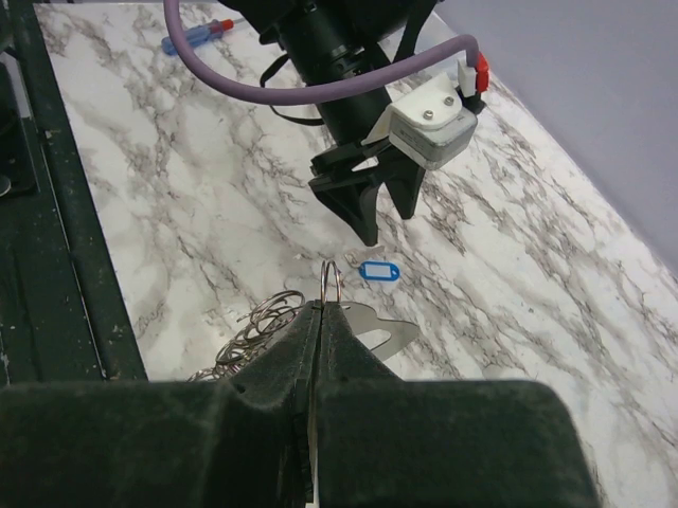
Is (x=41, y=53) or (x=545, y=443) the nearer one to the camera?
(x=545, y=443)

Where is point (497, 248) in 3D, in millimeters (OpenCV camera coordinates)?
(204, -12, 545)

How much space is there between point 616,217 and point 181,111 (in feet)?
2.173

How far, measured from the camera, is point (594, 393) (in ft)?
1.527

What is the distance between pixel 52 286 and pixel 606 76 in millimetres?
782

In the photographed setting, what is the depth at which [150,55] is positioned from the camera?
1.841ft

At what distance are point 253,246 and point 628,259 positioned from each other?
54.2cm

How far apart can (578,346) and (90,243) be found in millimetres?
553

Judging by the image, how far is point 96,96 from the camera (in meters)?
0.500

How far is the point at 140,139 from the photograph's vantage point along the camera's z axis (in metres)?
0.483

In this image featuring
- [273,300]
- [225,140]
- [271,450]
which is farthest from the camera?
[225,140]

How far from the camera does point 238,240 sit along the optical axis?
0.447 metres

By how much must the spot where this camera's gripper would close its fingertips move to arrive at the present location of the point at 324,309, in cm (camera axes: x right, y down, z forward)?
(0.0, -0.3, -1.7)

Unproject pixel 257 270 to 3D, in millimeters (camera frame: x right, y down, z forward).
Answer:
(-88, 14, 434)

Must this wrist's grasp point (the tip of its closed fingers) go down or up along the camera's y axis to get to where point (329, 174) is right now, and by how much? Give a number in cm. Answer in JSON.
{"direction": "up", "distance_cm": 8.9}

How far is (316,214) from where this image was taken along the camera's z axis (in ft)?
1.620

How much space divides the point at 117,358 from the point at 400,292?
28.8 centimetres

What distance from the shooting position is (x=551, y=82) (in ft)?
2.328

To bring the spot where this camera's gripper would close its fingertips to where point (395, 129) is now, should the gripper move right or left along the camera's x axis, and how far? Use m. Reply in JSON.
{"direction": "right", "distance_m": 0.040}

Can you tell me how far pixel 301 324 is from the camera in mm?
116

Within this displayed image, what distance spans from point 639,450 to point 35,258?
25.30 inches

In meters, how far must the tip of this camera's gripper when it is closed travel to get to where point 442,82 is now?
0.190

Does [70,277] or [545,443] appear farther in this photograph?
[70,277]

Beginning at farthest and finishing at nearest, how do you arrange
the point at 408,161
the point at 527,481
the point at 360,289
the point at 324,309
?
the point at 360,289 > the point at 408,161 > the point at 324,309 > the point at 527,481

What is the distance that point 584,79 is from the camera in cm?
66.2

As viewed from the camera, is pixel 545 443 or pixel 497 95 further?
pixel 497 95

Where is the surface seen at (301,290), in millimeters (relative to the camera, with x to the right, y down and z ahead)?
(-43, 35, 436)
